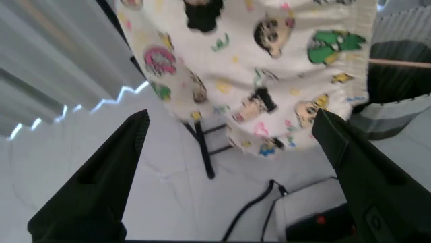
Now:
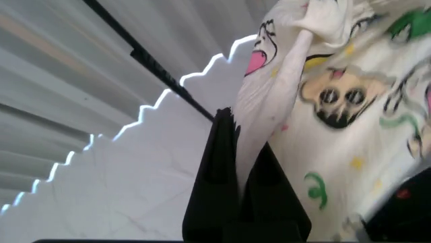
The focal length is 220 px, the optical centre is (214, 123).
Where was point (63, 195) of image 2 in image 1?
[22, 160]
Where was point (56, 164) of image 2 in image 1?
[20, 125]
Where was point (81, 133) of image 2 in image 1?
[53, 103]
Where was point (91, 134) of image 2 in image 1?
[65, 106]
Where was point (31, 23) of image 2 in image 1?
out of view
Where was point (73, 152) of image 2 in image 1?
[40, 120]
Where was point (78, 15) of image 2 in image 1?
out of view
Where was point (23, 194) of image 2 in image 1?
out of view
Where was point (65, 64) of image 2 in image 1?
[59, 37]
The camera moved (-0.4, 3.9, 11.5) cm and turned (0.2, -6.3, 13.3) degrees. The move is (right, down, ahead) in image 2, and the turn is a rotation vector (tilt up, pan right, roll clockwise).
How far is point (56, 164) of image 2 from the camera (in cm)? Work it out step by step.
Match in image 1: (20, 125)
Lens distortion: small
Corrected for the turn = (20, 125) rotated by (-0.2, 6.3, -13.3) degrees = (64, 164)
Disparity in x = 64 - 56 = 8 px, too small to triangulate
Estimated depth ≈ 171.4 cm
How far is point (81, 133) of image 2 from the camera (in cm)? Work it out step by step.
Match in image 1: (53, 103)
Lens distortion: small
Corrected for the turn = (53, 103) rotated by (-0.2, 6.3, -13.3) degrees = (87, 137)
Disparity in x = 87 - 81 = 6 px, too small to triangulate
Estimated depth ≈ 158.9 cm
